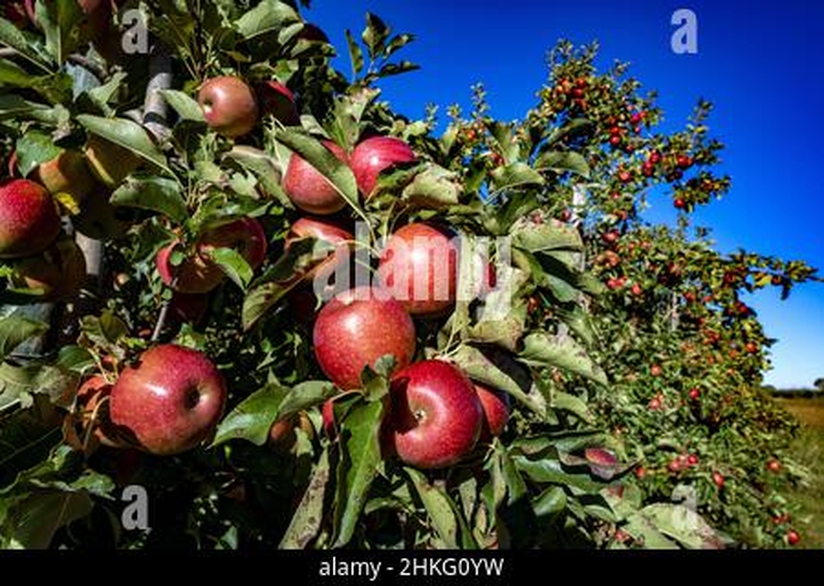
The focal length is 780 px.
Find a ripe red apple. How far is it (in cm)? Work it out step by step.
Pixel: (169, 400)
Opposite edges: (118, 425), (220, 374)
Size in the image = √((220 − 118)² + (425 − 374)²) = 114 px
Real size ≈ 8.2 cm
Depth = focal length × real size ÷ size in the image = 780 × 8.2 ÷ 114 = 56.1 cm
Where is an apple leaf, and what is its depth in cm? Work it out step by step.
Pixel: (356, 466)
Opposite edges: (341, 546), (367, 401)
Size in the image = √((367 − 341)² + (546 − 401)²) = 147 px
Real size ≈ 9.0 cm
Depth = focal length × real size ÷ size in the image = 780 × 9.0 ÷ 147 = 47.8 cm
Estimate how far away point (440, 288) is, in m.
0.561
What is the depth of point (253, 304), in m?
0.557
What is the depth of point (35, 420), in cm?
53.5
